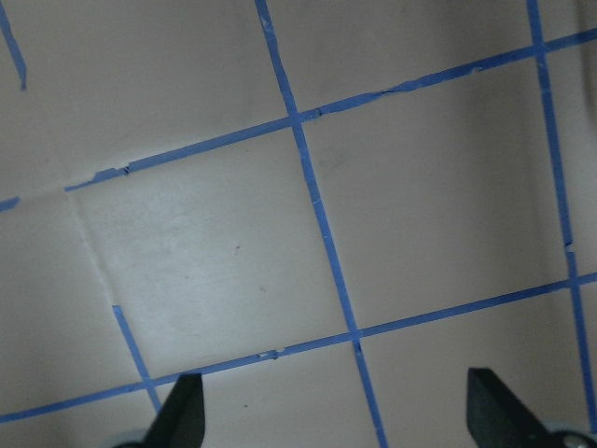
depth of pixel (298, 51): 41.0 centimetres.
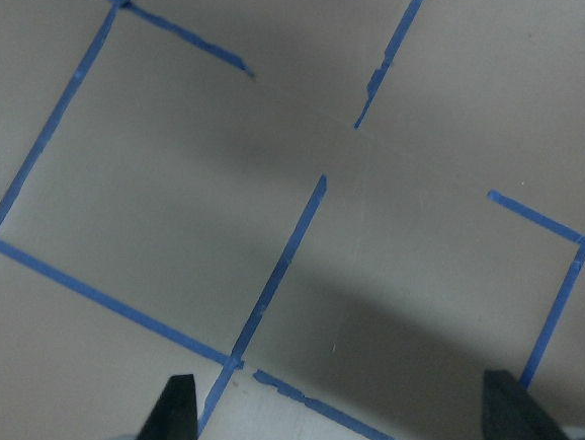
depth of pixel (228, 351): 41.2 centimetres.
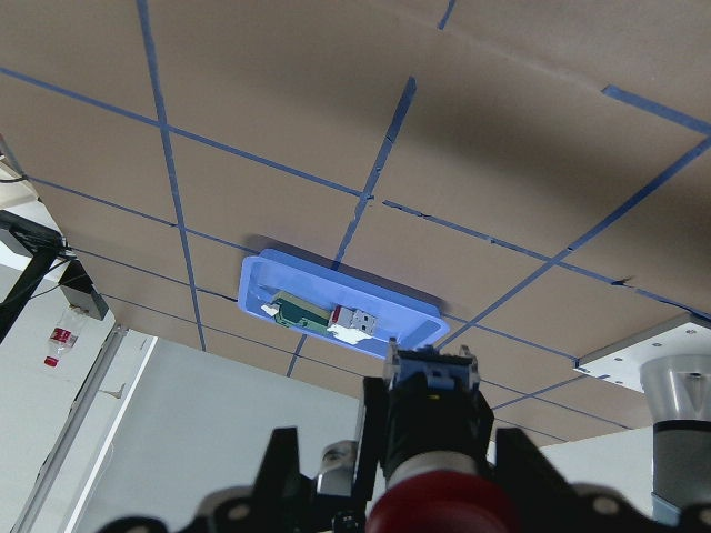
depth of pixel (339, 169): 56.4 centimetres.
